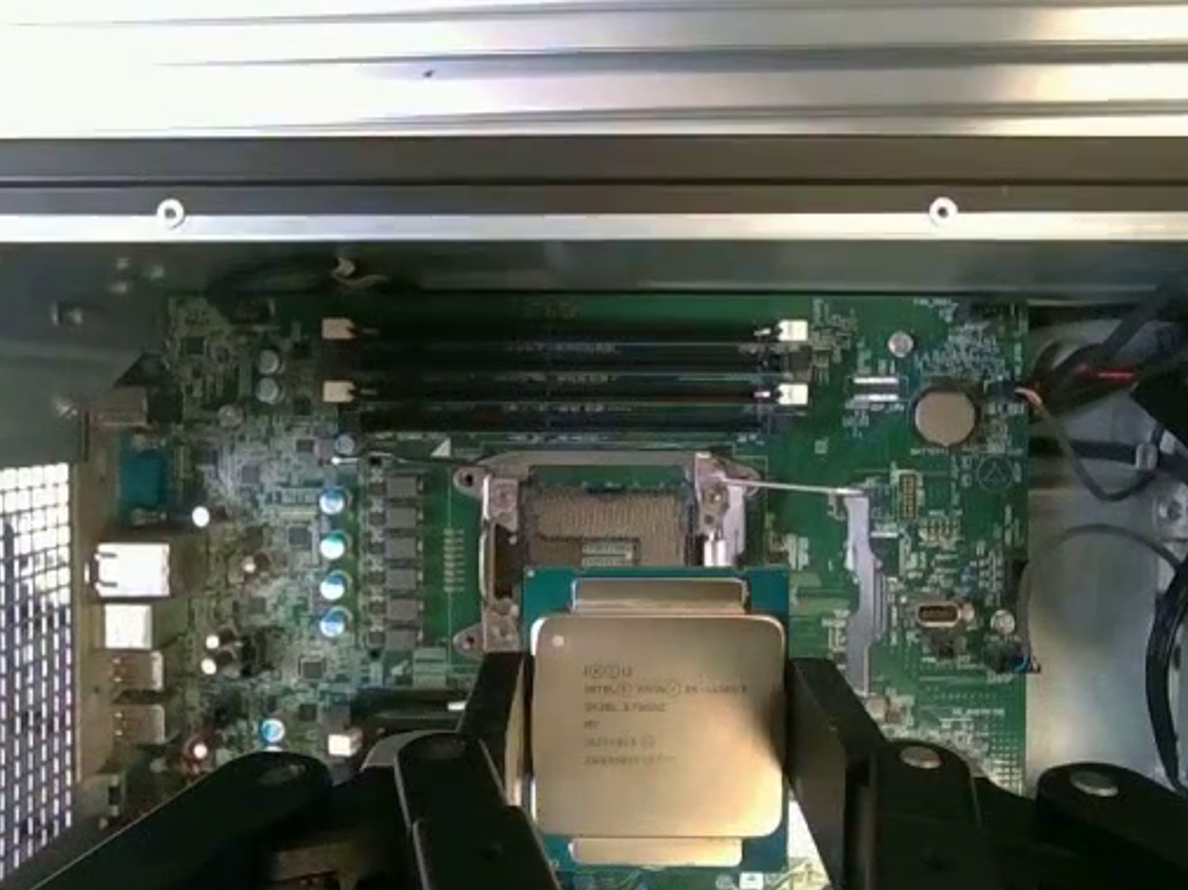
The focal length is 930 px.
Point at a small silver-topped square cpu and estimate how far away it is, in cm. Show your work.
Pixel: (658, 710)
Endpoints: (658, 616), (658, 837)
Span in pixels = 837 - 616 = 221 px
True span: about 3.2 cm
Depth = focal length * true span / span in pixels = 930 * 3.2 / 221 = 13.5 cm
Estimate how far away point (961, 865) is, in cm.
8.2
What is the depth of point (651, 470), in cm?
31.7
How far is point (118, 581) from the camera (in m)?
0.292
